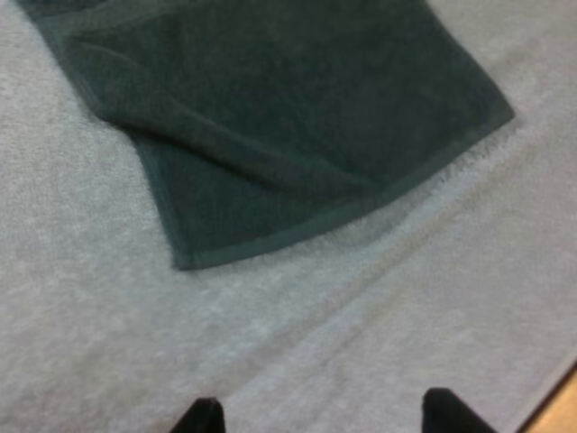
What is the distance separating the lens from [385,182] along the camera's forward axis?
36.0cm

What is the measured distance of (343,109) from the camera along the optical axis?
0.366m

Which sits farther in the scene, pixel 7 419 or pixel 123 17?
pixel 123 17

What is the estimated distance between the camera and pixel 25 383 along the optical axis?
11.43 inches

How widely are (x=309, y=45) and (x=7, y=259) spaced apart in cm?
23.0

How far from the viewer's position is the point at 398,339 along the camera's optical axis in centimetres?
33.6

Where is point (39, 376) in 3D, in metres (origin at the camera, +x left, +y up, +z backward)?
(0.138, -0.080, -0.293)

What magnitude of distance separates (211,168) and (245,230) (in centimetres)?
4.4

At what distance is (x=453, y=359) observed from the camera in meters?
0.338

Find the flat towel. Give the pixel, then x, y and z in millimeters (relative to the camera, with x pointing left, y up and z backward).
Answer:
[271, 126], at (18, 63, -350)

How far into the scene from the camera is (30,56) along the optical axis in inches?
13.22

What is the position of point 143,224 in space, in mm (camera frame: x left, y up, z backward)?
(92, 1, -324)

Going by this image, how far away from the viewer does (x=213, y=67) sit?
1.156ft

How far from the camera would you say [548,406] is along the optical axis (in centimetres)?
34.2

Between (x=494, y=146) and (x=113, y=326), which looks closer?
(x=113, y=326)

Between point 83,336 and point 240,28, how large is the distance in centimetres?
21.6

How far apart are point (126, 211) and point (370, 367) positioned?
0.562 feet
